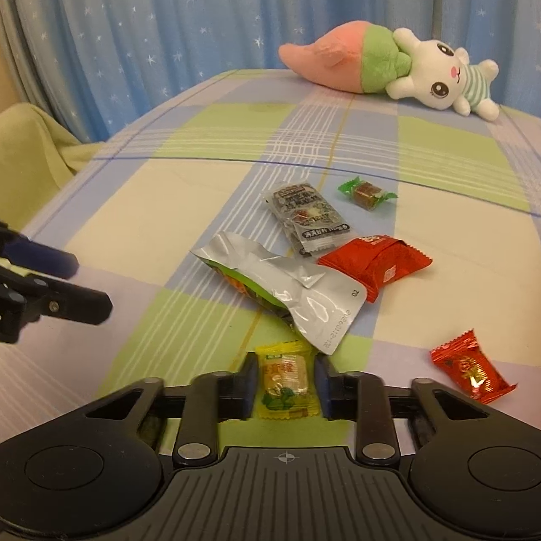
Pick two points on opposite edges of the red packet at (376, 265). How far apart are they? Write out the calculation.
True size ~ 3.5 cm
Endpoints: (358, 238), (389, 283)
Apparent size = sqrt((389 - 358)**2 + (283 - 238)**2) = 55 px
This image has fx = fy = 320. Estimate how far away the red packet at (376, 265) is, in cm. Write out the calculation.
Distance = focal length * true size / apparent size = 320 * 3.5 / 55 = 20.4 cm
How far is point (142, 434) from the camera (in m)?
0.06
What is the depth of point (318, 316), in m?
0.17
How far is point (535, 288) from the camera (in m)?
0.19
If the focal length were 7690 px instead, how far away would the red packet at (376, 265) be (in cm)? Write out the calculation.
Distance = focal length * true size / apparent size = 7690 * 3.5 / 55 = 489.4 cm
